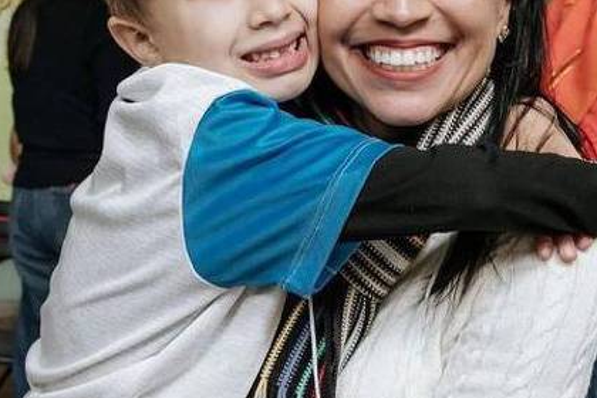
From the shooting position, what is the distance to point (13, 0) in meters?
4.52

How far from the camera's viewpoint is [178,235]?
0.87 m

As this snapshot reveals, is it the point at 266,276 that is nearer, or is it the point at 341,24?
the point at 266,276

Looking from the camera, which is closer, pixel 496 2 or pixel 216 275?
pixel 216 275

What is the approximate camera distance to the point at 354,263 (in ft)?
3.09

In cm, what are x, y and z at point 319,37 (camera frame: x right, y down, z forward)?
(2, -15, 103)

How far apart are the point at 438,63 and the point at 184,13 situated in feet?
0.75

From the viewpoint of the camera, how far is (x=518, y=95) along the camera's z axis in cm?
104

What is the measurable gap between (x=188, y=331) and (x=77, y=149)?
7.81ft

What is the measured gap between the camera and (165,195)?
88cm

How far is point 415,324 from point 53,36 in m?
2.45

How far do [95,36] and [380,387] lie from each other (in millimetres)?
2381

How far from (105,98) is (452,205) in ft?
7.79

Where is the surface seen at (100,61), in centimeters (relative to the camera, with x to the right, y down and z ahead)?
(-55, -38, 310)

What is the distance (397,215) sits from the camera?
2.79 feet

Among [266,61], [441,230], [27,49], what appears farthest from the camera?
[27,49]

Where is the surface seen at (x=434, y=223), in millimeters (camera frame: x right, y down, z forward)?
(103, 19, 846)

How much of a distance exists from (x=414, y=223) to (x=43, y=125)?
99.0 inches

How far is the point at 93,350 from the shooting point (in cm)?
96

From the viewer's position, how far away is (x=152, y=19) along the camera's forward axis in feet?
3.35

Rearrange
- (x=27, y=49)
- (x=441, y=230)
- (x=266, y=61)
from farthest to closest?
1. (x=27, y=49)
2. (x=266, y=61)
3. (x=441, y=230)

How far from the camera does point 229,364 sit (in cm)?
90
